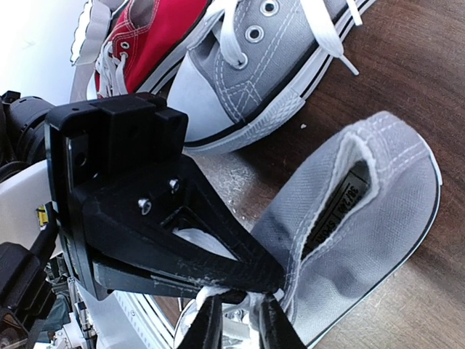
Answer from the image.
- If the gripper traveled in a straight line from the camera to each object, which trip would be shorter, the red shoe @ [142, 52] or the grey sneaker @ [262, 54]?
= the grey sneaker
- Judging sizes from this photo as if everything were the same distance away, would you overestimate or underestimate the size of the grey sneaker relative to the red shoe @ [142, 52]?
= overestimate
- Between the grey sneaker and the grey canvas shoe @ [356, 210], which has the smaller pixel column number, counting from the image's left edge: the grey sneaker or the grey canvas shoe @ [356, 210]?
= the grey sneaker
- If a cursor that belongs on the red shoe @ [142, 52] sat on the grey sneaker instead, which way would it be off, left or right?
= right
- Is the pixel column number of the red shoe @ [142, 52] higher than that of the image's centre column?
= no
